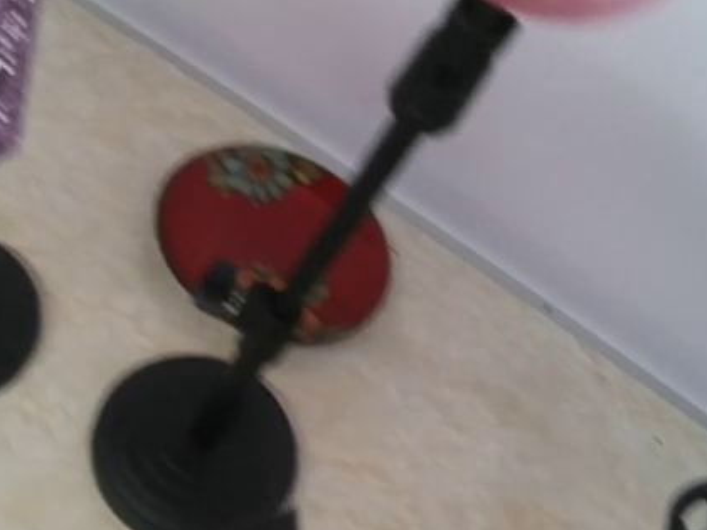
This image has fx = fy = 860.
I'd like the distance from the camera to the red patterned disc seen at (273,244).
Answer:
Approximately 55.5 centimeters.
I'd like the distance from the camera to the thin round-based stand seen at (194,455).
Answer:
Approximately 43.0 centimeters.
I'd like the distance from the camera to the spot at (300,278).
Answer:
Approximately 32.3 centimeters.
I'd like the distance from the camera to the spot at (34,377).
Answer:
Approximately 43.8 centimeters.
